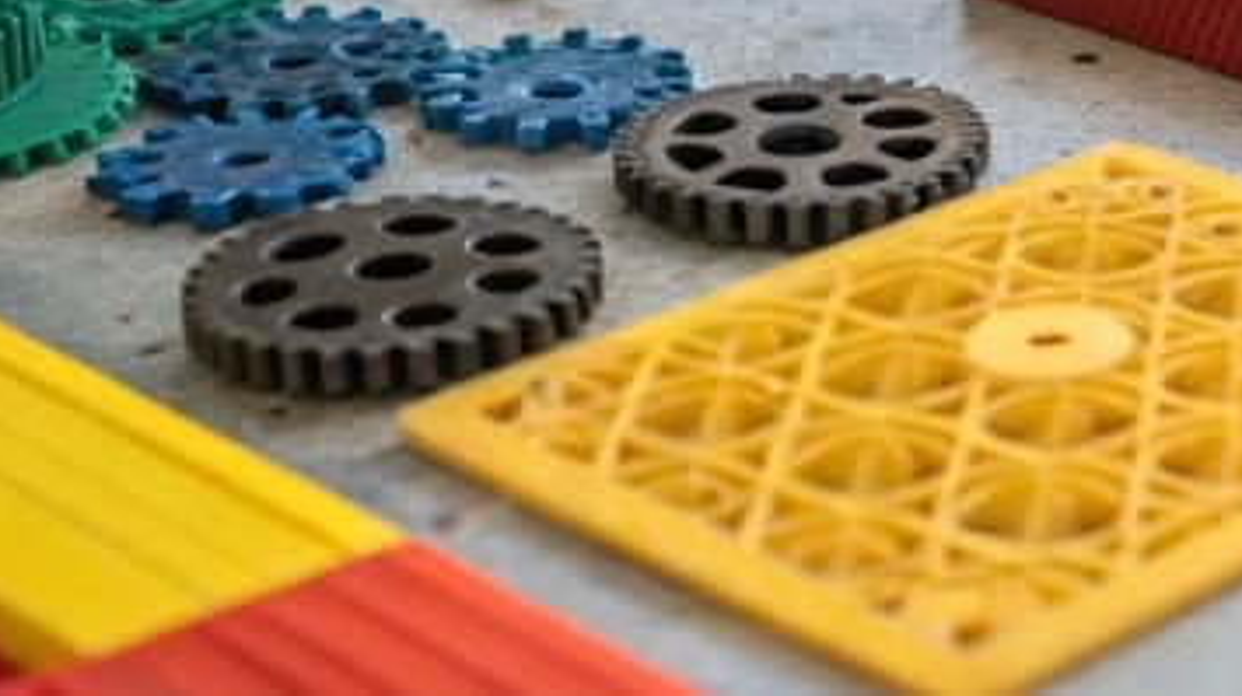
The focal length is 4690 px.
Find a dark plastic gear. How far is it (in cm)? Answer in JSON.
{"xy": [386, 295], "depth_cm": 86.2}
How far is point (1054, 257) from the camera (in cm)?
88.4
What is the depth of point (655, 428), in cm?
83.1
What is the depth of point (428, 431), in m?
0.83
